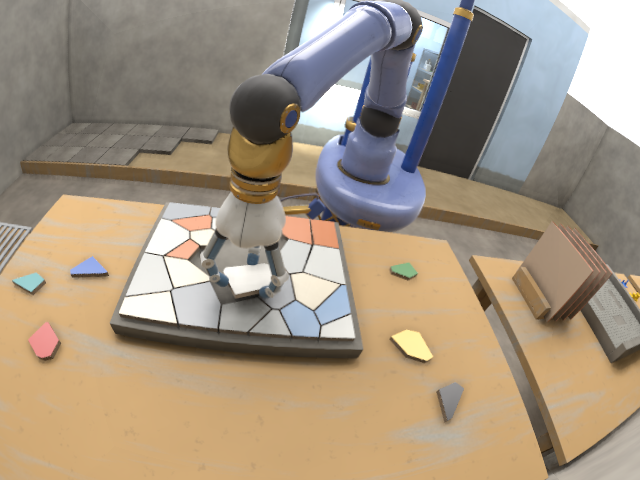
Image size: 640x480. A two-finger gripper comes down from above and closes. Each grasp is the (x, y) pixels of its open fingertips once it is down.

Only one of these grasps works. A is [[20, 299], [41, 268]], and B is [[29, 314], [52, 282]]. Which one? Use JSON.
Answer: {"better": "A", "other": "misses"}

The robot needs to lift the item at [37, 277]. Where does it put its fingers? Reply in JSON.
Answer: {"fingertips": [[19, 293], [38, 271]]}

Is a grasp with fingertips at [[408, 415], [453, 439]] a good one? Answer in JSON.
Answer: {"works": false, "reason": "misses"}

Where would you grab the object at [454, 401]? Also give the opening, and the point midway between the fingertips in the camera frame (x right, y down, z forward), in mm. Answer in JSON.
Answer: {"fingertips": [[430, 390], [460, 409]], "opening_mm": 64, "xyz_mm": [205, 261, 421]}

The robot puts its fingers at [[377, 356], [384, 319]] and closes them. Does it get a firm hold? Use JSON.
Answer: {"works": false, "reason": "misses"}

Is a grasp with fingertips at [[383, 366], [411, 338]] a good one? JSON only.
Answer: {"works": false, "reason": "finger_hits_object"}

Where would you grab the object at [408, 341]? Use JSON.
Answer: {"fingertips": [[396, 356], [420, 329]]}

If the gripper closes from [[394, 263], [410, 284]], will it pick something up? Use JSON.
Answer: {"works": true}

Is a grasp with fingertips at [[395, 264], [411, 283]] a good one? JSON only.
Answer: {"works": true}

